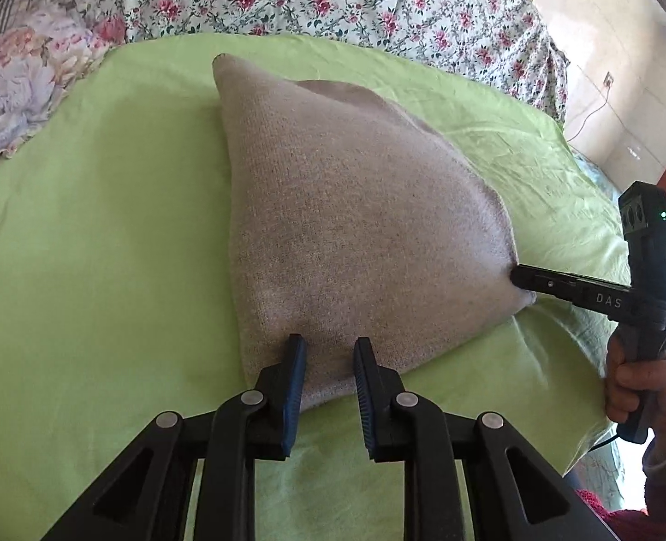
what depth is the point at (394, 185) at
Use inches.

The point at (394, 185) sits about 7.1 in away.

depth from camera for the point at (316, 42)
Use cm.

Depth: 42.0 cm.

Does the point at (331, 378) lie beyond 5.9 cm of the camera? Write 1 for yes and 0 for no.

1

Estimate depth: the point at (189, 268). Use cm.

15.7 cm.

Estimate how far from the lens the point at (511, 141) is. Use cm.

About 45.2 cm from the camera.

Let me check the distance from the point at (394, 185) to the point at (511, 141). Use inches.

I get 18.5 in.

